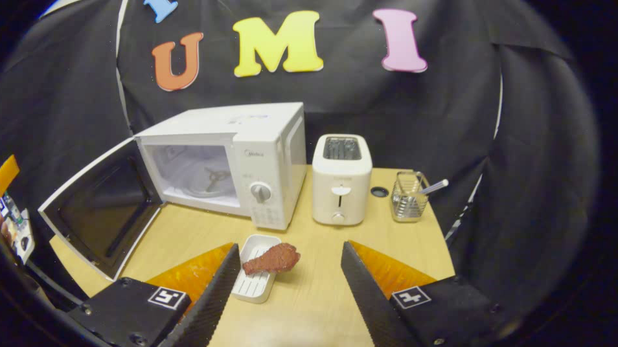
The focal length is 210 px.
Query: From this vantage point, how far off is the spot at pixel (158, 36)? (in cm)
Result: 54.4 cm
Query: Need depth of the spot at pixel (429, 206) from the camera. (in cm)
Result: 53.2 cm
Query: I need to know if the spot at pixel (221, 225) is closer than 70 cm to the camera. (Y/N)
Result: Y
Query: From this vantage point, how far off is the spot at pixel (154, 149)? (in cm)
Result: 46.0 cm
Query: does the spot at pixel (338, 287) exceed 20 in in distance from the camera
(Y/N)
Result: N
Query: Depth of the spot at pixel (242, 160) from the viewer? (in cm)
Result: 35.1 cm
